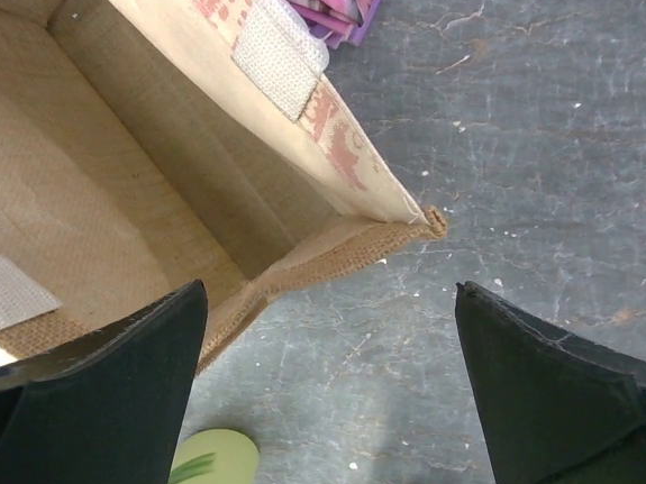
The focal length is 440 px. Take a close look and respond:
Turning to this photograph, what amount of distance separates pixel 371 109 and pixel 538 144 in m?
0.157

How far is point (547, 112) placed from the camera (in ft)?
1.298

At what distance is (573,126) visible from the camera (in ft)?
1.295

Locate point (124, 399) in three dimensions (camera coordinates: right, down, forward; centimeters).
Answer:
(-4.1, 3.3, 9.1)

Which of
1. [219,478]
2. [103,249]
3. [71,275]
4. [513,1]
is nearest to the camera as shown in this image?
[71,275]

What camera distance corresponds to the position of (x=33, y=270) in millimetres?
211

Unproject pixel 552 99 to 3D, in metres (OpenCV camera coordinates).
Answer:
(0.210, -0.131, 0.395)

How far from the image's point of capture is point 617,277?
39.9cm

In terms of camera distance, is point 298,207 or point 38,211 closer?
point 38,211

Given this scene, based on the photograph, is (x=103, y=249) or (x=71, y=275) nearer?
(x=71, y=275)

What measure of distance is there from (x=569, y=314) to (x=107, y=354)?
42.1cm

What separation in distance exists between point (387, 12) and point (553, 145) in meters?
0.195

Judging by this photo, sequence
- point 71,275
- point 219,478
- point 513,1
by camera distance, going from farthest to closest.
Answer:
point 513,1, point 219,478, point 71,275

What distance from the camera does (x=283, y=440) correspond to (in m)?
0.426

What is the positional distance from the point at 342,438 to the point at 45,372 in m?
0.390

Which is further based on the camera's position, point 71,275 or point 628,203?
point 628,203

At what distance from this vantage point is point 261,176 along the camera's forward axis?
1.358 ft

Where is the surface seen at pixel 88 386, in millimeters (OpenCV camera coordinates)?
(-42, 26, 78)

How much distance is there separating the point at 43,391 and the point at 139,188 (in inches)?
12.87

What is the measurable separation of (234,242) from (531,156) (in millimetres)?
288

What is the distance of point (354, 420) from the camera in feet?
1.382

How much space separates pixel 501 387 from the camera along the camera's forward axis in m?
0.107

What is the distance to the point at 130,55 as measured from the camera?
41.7cm
